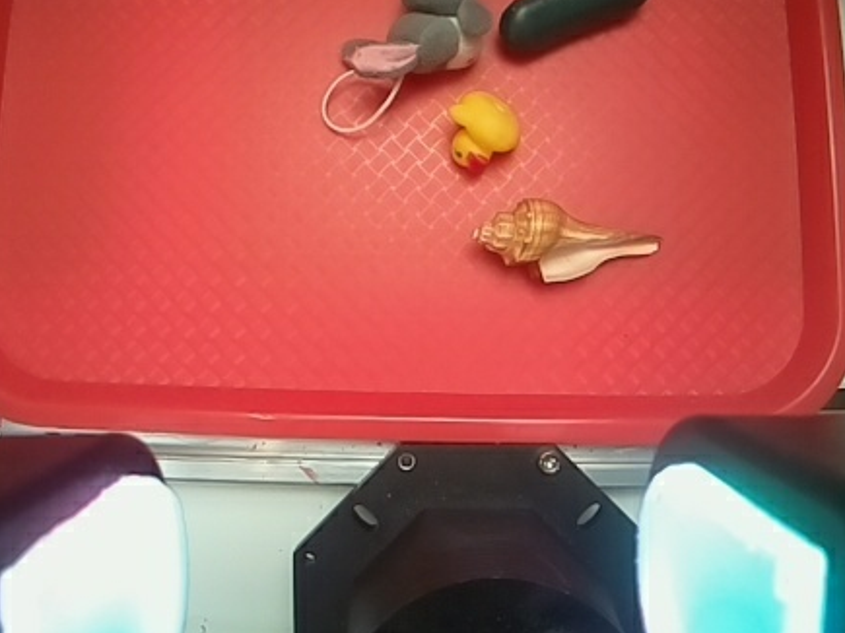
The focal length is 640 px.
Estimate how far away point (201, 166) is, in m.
0.33
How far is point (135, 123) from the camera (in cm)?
33.0
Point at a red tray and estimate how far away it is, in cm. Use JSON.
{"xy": [142, 160], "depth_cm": 32.8}
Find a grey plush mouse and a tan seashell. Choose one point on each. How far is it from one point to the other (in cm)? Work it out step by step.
Grey plush mouse: at (432, 20), depth ≈ 29.1 cm
Tan seashell: at (556, 239), depth ≈ 28.9 cm
Offset in the image plane ≈ 11.5 cm
Depth offset = 29.1 - 28.9 = 0.2 cm
Straight-line distance = sqrt(offset in the image plane^2 + depth offset^2) = sqrt(11.5^2 + 0.2^2) = 11.5 cm
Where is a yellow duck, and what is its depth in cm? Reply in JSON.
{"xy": [482, 127], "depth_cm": 29.6}
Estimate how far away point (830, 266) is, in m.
0.29
